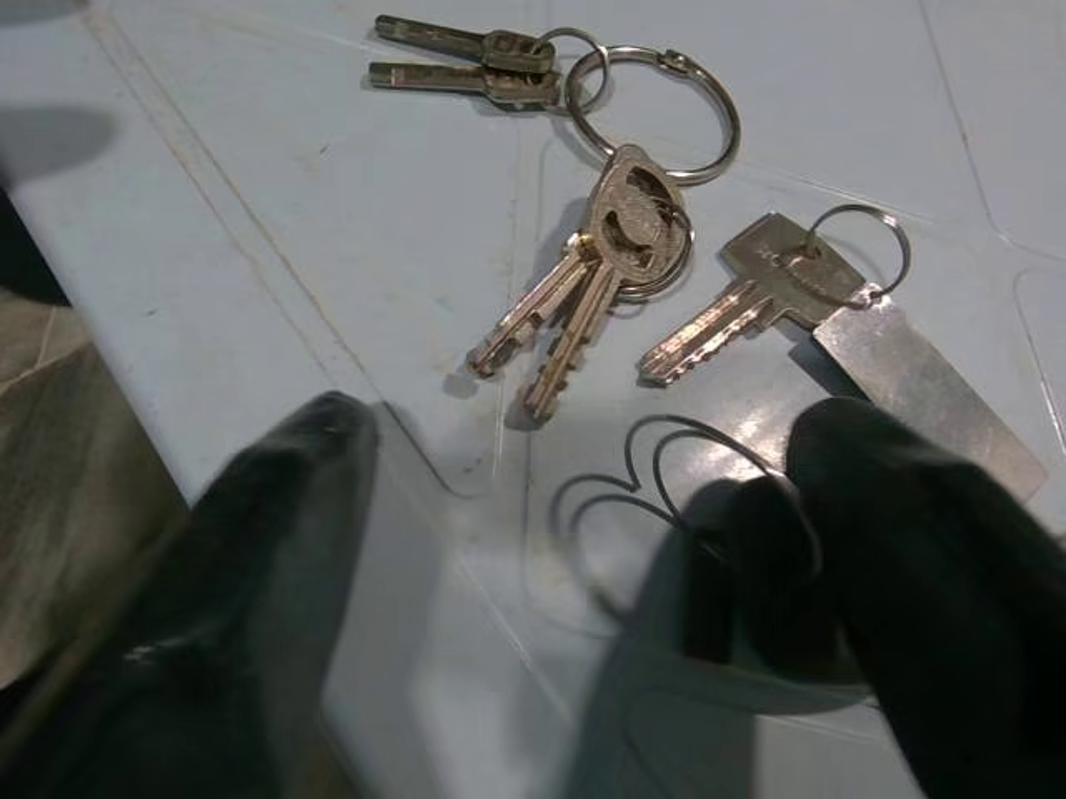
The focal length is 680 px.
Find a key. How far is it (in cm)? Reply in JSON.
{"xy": [508, 50], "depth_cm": 14.6}
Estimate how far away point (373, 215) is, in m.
0.127
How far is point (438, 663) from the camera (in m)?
0.093
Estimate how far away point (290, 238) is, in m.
0.122
